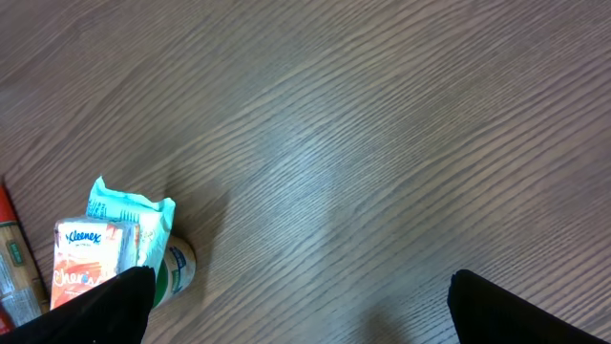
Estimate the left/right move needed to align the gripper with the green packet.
15.2 cm left.

